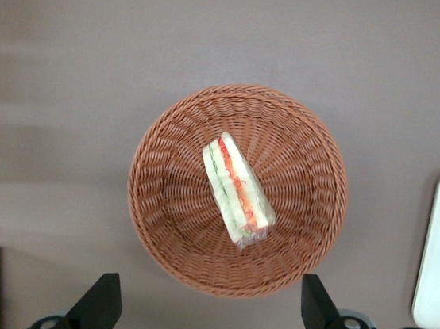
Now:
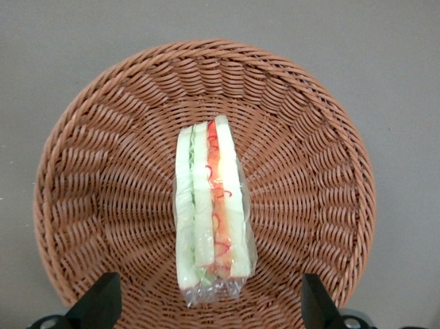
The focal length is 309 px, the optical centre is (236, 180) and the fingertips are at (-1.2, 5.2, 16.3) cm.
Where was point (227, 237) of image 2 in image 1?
[249, 208]
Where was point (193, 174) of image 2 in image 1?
[219, 176]
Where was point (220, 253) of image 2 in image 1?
[249, 217]
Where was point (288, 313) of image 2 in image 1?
[309, 241]
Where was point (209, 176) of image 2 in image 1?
[229, 175]
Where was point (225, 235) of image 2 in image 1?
[248, 207]
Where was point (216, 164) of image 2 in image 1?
[231, 167]
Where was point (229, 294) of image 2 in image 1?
[262, 239]
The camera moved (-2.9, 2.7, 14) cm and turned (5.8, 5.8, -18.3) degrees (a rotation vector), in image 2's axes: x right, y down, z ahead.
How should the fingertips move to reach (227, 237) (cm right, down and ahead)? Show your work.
In image 1: (249, 208)
Lens distortion: small
Without the rotation = (249, 208) rotated by (-5.8, -5.8, 18.3) degrees = (204, 237)
Disparity in x = 204 − 227 = -23 px
Pixels from centre = 204 − 236 = -32 px
Depth = (focal length × move right − pixels from centre × move ahead) ÷ disparity = (309 × (-2.9) − (-32) × 14) ÷ (-23) = (-896.1 − (-448)) ÷ (-23) = -448.1 ÷ (-23) = 19.5 cm
Right of the camera = (x − centre x) × depth ÷ focal length = (227 − 236) × 19.5 ÷ 309 = -0.6 cm
Down from the camera = (y − centre y) × depth ÷ focal length = (237 − 180) × 19.5 ÷ 309 = 3.6 cm
Offset = (right, down, depth) − fingertips = (-0.6, 3.6, 19.5) − (-1.2, 5.2, 16.3) = (0.6, -1.6, 3.2) cm
If I closed now, would that point be between the fingertips? no
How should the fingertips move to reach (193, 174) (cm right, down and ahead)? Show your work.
In image 1: (219, 176)
Lens distortion: small, but the point shifts too little to triangulate reliably
Estimated depth ≈ 23.6 cm
Right of the camera = (x − centre x) × depth ÷ focal length = (193 − 236) × 23.6 ÷ 309 = -3.3 cm
Down from the camera = (y − centre y) × depth ÷ focal length = (174 − 180) × 23.6 ÷ 309 = -0.5 cm
Offset = (right, down, depth) − fingertips = (-3.3, -0.5, 23.6) − (-1.2, 5.2, 16.3) = (-2.1, -5.7, 7.3) cm
If I closed now, would that point be between the fingertips? no
